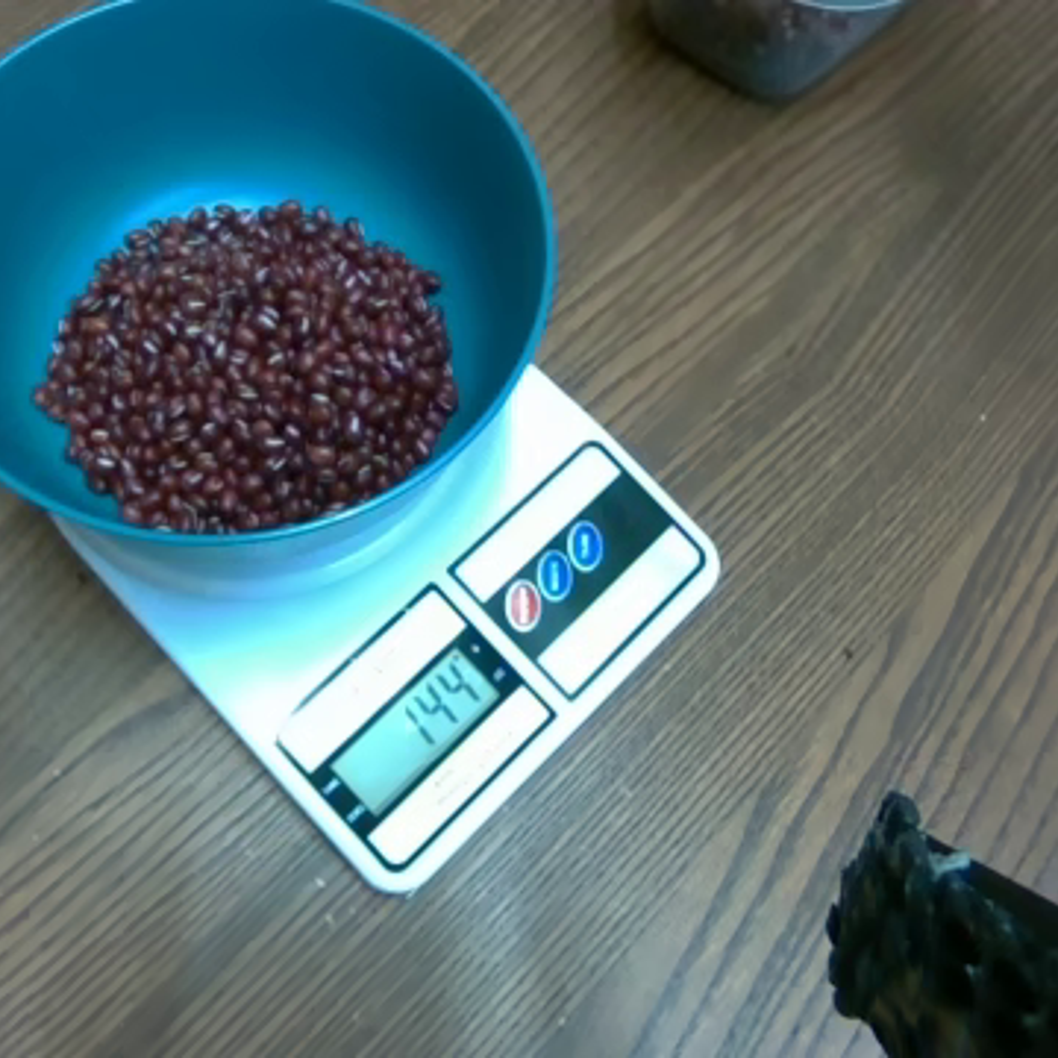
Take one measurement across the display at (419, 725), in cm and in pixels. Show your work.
Physical size ≈ 5.2 cm
Edges: (354, 791), (477, 668)
Size in the image = sqrt((477 - 354)^2 + (791 - 668)^2) = 174 px
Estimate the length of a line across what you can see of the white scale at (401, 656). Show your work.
Physical size ≈ 15.2 cm
Edges: (224, 718), (575, 406)
Size in the image = sqrt((575 - 224)^2 + (718 - 406)^2) = 470 px
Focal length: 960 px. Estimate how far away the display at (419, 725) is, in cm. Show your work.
Depth = focal length * physical size / size in the image = 960 * 5.2 / 174 = 28.7 cm
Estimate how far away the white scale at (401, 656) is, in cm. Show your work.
Depth = focal length * physical size / size in the image = 960 * 15.2 / 470 = 31.0 cm
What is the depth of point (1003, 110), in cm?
40.1
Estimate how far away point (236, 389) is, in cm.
27.4
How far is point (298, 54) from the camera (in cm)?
28.3
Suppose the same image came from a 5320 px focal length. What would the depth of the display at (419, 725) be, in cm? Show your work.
Depth = focal length * physical size / size in the image = 5320 * 5.2 / 174 = 159.0 cm
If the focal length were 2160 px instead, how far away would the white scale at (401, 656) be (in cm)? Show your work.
Depth = focal length * physical size / size in the image = 2160 * 15.2 / 470 = 69.9 cm
